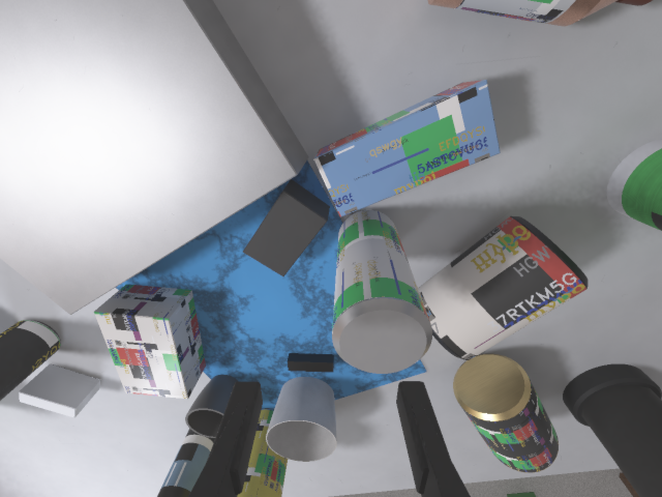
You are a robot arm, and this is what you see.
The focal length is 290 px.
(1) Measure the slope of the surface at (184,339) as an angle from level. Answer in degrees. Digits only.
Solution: 90
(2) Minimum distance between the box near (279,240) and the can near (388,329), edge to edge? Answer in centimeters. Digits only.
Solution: 1.8
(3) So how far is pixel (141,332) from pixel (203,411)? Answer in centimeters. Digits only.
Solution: 14.7
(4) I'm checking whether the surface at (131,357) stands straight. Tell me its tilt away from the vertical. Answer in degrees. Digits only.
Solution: 90
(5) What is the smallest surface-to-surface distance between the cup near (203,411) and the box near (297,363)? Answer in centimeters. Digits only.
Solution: 7.5
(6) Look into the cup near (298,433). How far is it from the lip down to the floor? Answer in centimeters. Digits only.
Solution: 5.1
